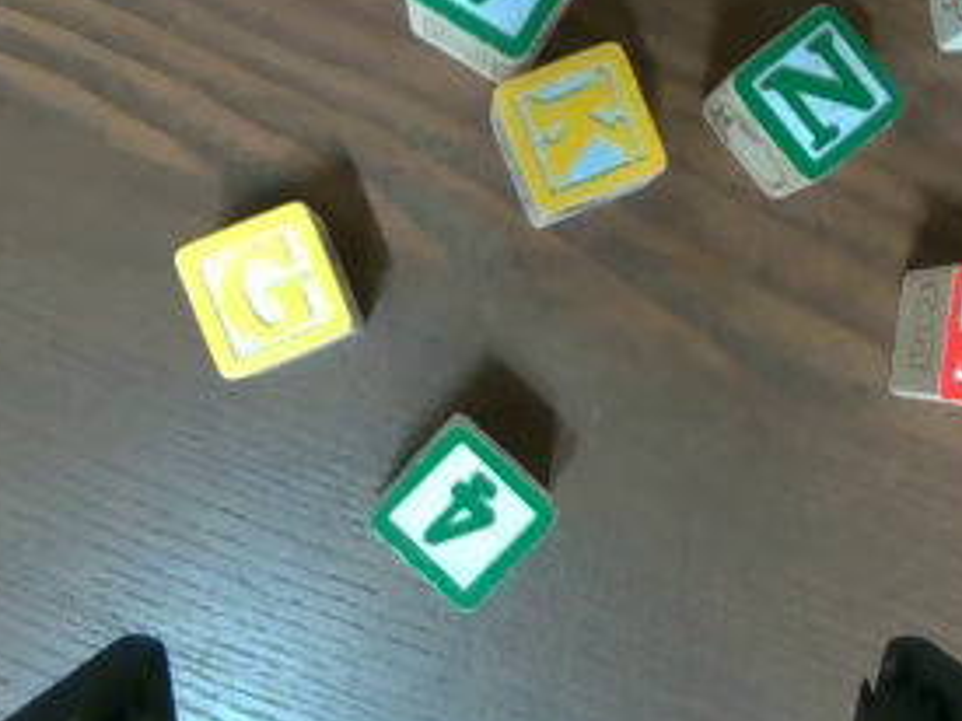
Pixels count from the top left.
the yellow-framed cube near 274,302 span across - 32 millimetres.
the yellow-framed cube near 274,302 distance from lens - 240 millimetres.
